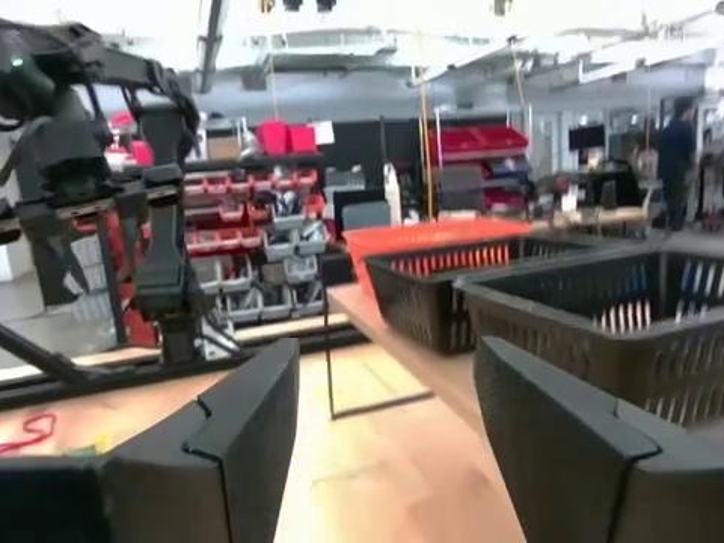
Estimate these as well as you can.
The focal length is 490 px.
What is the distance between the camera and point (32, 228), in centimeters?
40.2 cm
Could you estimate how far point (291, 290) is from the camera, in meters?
2.394 m
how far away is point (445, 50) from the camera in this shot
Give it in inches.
186.7 in
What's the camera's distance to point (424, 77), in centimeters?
478.6 cm
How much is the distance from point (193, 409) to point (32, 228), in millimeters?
424 mm
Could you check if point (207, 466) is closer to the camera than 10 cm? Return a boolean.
True
